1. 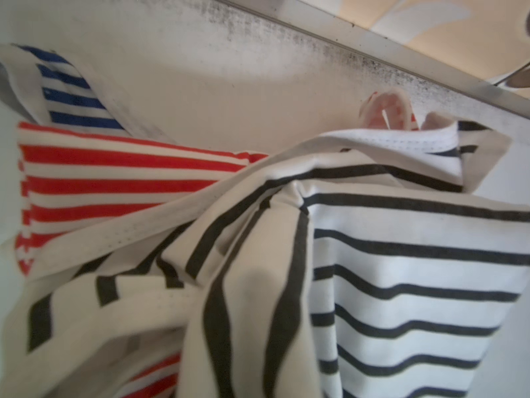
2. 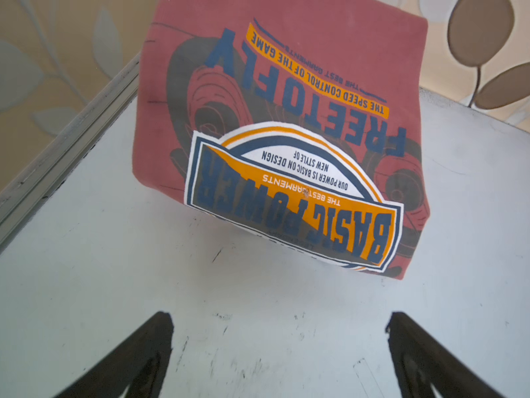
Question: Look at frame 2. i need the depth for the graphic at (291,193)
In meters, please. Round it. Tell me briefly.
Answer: The graphic at (291,193) sits about 0.17 meters away.

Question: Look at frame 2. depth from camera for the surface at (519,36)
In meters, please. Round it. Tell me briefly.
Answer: It's about 0.29 meters away.

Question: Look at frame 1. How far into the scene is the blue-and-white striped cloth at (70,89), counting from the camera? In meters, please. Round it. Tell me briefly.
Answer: The camera is 0.10 meters from the blue-and-white striped cloth at (70,89).

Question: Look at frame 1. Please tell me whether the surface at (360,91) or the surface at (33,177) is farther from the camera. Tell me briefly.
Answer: The surface at (360,91), by depth.

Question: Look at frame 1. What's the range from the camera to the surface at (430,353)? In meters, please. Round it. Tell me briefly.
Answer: 0.11 meters from the camera.

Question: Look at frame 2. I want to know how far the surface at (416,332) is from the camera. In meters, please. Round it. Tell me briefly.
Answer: About 0.07 meters from the camera.

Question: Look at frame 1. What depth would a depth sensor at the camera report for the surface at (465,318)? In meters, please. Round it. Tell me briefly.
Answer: 0.10 meters, roughly.

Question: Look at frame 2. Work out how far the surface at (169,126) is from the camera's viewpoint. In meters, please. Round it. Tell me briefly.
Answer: It's about 0.15 meters away.

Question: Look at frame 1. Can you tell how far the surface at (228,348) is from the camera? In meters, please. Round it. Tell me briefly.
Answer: The camera is 0.05 meters from the surface at (228,348).

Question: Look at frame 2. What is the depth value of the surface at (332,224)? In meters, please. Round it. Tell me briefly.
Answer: About 0.18 meters from the camera.

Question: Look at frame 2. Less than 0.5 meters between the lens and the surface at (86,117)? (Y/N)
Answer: Y.

